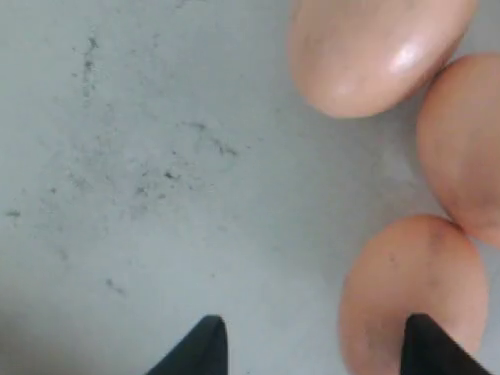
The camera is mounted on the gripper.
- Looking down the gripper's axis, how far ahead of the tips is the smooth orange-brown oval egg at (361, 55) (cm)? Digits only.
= 2.5
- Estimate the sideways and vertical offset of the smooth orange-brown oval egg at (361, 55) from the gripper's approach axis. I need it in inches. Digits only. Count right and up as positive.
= 0.4, 2.6
